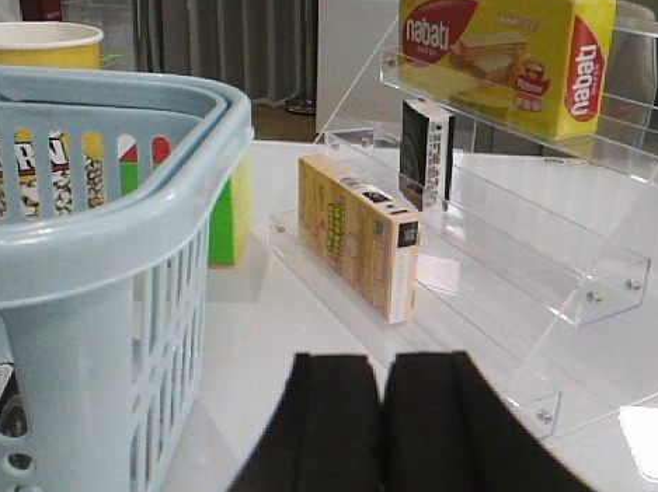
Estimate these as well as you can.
Looking through the camera, point (153, 466) is about 12.7 inches away.
Looking through the camera, point (567, 407) is about 17.0 inches away.
Looking through the camera, point (589, 421) is about 16.4 inches away.
Looking through the camera, point (263, 388) is about 17.4 inches away.
